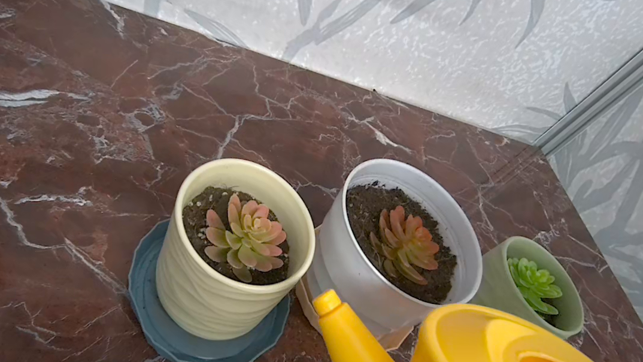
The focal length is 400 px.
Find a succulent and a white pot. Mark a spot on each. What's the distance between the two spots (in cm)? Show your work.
Succulent: pixel (406, 246), depth ≈ 32.8 cm
White pot: pixel (214, 306), depth ≈ 27.0 cm
Gap across the image ≈ 15.0 cm
Depth gap = 32.8 - 27.0 = 5.8 cm
Total distance = √(gap across the image² + depth gap²) = √(15.0² + 5.8²) = 16.1 cm
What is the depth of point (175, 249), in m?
0.261
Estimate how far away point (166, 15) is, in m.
0.548
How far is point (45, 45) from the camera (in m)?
0.418
